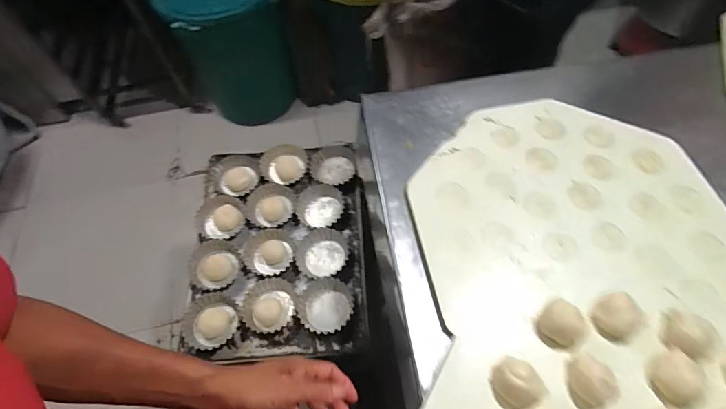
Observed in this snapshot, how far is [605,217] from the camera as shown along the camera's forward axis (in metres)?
0.523

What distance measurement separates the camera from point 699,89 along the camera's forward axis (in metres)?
0.634

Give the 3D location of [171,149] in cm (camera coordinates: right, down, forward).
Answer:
(-84.2, -24.0, 175.4)

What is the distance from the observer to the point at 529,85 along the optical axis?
0.646 meters

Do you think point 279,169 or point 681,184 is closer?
point 681,184

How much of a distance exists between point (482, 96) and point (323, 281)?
423 millimetres

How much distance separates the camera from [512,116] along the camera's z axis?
625 millimetres

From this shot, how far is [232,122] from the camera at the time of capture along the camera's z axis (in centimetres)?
178.6

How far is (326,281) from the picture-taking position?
2.397 feet

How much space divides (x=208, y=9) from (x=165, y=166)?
708 millimetres

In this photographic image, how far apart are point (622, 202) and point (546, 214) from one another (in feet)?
0.347

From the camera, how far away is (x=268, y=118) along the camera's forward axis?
1.809m

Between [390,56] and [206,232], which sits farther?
[390,56]

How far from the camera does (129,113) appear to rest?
178.2 cm

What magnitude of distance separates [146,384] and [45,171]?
178.7 cm

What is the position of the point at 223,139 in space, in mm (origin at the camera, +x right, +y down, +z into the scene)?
(-616, -287, 1764)

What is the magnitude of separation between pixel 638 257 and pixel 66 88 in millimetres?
2099

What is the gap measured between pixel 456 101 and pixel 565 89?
6.74 inches

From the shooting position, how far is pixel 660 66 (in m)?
0.650

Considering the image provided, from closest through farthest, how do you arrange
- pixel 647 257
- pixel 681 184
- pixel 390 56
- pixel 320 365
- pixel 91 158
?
pixel 320 365, pixel 647 257, pixel 681 184, pixel 390 56, pixel 91 158

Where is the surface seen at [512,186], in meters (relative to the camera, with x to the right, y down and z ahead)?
(0.208, -0.025, 0.555)

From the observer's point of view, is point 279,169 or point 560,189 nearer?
point 560,189

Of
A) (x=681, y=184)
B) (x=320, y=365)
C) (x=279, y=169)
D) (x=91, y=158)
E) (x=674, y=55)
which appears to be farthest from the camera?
(x=91, y=158)
